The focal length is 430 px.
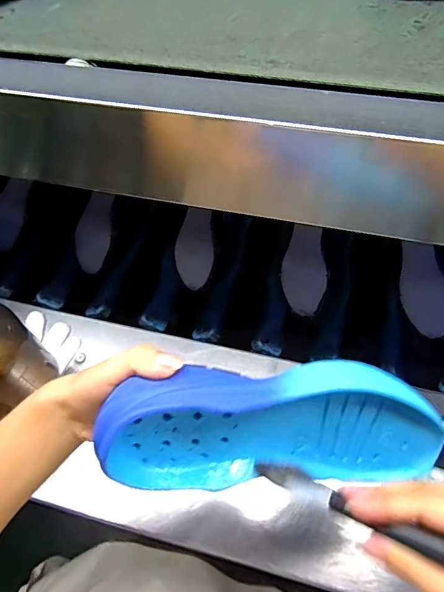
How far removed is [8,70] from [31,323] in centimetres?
41.0

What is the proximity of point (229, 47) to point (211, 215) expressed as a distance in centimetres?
40.6

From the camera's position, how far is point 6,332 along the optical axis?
0.51 meters

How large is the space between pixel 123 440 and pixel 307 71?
29.0cm

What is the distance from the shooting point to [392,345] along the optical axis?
66.8 centimetres

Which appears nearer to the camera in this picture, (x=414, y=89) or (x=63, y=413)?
(x=414, y=89)

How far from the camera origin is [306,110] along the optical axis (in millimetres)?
269

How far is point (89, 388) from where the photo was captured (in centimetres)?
30.8

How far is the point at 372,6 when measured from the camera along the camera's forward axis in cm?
34.1

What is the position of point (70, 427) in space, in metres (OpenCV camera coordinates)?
(-0.110, 0.093, 0.335)

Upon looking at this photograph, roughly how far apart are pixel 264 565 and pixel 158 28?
0.57m

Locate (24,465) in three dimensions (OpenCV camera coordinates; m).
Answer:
(-0.139, 0.117, 0.331)

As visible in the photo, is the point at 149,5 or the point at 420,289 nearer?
the point at 149,5

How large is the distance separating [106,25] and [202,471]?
367 millimetres

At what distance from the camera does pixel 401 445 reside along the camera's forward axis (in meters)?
0.34

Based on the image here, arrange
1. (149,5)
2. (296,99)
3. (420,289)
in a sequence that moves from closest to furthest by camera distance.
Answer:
1. (296,99)
2. (149,5)
3. (420,289)

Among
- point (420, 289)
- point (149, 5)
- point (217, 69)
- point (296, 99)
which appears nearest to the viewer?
point (296, 99)

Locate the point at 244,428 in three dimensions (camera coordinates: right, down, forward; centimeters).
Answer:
(1.6, 8.9, 31.5)

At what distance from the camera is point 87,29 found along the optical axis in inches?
13.64

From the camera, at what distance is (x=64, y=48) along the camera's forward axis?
33.4cm

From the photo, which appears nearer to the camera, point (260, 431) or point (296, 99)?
point (296, 99)

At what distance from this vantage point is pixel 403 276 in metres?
0.68

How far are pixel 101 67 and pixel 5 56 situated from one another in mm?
83
